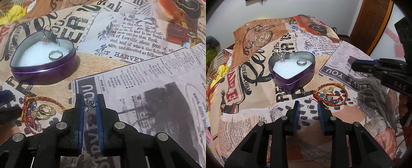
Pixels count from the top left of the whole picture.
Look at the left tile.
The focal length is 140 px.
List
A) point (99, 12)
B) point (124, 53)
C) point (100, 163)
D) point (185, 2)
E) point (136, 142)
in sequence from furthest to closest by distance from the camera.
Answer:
point (185, 2) → point (99, 12) → point (124, 53) → point (100, 163) → point (136, 142)

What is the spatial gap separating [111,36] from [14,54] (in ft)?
0.552

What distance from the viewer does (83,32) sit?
257mm

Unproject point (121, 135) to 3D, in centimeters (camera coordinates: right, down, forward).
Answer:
(1.1, 3.1, 7.9)

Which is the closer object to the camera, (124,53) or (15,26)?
(124,53)

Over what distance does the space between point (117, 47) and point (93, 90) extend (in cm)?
9.3

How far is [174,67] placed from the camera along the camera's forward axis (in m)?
0.200

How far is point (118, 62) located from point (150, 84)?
6.1 cm

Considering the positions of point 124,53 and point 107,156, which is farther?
point 124,53

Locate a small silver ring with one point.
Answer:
(90, 103)

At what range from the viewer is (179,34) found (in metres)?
0.237

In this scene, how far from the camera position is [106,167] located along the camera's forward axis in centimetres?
11.4

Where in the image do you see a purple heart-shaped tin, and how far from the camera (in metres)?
(46, 75), 0.181 metres

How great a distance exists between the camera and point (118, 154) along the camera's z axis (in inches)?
2.95

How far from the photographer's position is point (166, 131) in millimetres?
148

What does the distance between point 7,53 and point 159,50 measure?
1.039ft

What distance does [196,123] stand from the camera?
14.7 cm

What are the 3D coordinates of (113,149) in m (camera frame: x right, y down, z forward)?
(0.007, 0.037, 0.073)

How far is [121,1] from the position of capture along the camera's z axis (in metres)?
0.326
